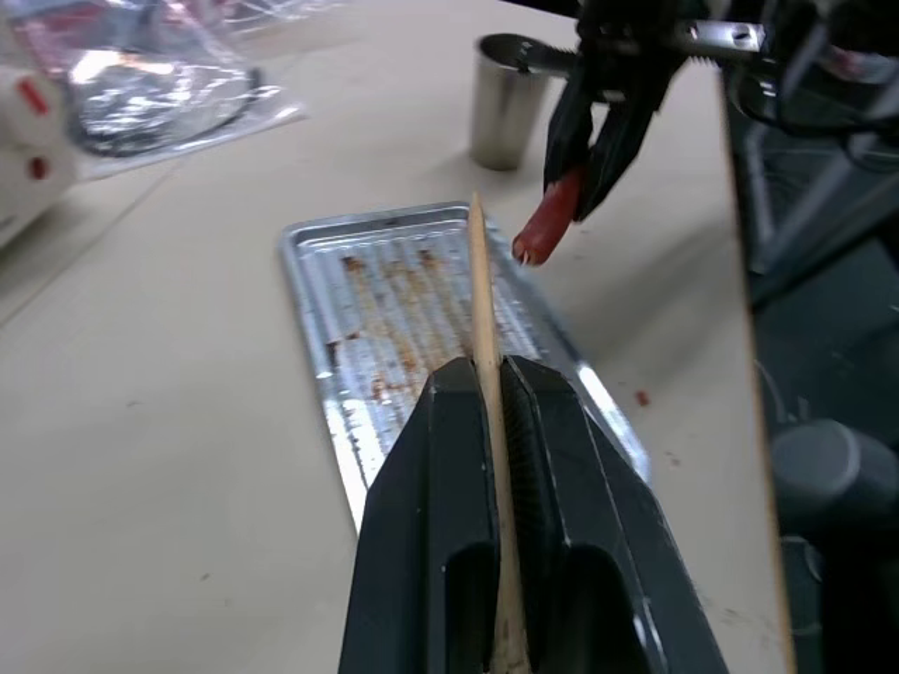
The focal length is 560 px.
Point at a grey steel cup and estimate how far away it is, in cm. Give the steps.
Pixel: (510, 90)
Edges: (474, 100), (540, 104)
Size in the image = √((540 − 474)² + (104 − 100)²) = 66 px
Actual size ≈ 4.8 cm
Depth = focal length × actual size ÷ size in the image = 560 × 4.8 ÷ 66 = 40.7 cm
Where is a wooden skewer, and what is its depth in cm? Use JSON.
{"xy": [510, 638], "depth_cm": 6.6}
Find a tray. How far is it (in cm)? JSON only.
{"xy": [379, 280], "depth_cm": 32.0}
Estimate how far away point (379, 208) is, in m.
0.366
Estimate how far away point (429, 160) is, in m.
0.409
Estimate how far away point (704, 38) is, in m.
0.249
